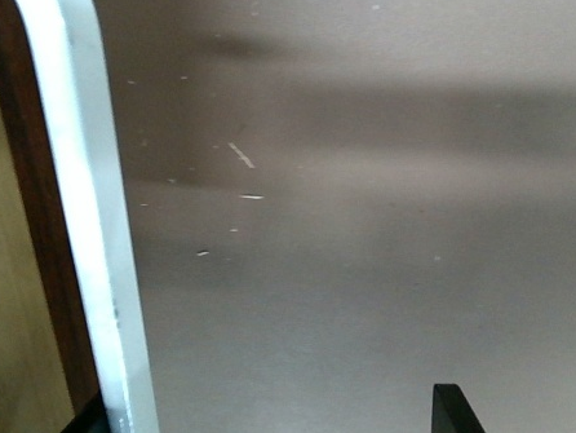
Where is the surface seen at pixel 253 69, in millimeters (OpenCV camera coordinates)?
(-16, -71, 241)

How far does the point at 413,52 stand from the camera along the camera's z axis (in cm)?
22.4

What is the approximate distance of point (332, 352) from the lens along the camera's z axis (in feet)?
0.992

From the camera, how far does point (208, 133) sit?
0.849 feet

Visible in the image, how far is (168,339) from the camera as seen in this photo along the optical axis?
0.321 meters

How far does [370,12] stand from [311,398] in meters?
0.231

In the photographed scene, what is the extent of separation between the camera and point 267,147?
25.6 centimetres

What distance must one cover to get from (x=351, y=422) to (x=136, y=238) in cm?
17.8

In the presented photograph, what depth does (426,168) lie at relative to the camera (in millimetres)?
245

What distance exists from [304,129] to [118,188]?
0.146 meters

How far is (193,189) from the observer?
0.274 metres

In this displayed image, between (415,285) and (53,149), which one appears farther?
(415,285)

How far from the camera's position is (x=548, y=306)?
0.263m

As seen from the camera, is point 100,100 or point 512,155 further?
point 512,155

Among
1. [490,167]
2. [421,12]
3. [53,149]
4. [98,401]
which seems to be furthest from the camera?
[490,167]

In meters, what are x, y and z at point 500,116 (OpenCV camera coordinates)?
(0.100, -0.047, 0.228)

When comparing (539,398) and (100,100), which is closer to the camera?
(100,100)

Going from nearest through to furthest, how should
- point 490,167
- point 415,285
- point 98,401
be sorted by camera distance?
point 98,401 → point 490,167 → point 415,285

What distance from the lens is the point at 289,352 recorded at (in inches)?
12.13

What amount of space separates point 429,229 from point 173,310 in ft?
0.528

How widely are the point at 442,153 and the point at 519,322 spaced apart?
108 millimetres

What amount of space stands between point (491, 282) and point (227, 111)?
6.51 inches

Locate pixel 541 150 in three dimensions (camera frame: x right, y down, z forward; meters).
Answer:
(0.121, -0.031, 0.230)
